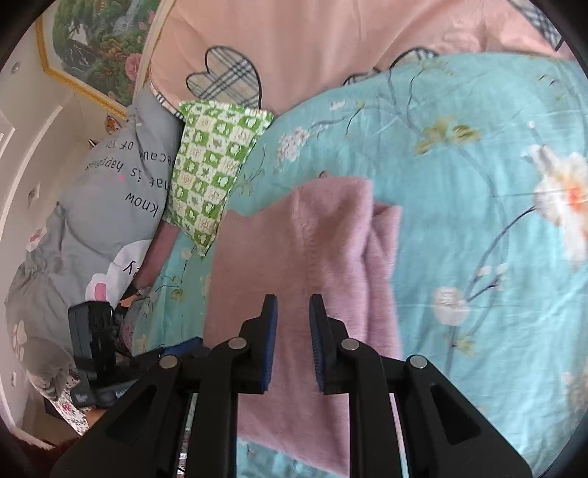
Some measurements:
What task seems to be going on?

A piece of cloth seems to be being folded or laid out on a bed.

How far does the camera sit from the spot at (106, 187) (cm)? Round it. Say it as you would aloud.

Forty-one centimetres

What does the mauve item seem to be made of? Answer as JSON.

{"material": "fabric"}

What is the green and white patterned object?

It is a small pillow or cushion.

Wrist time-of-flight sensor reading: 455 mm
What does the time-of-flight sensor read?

455 mm

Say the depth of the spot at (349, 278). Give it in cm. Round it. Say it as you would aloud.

Sixteen centimetres

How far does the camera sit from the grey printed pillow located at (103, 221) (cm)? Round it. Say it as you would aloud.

Forty centimetres

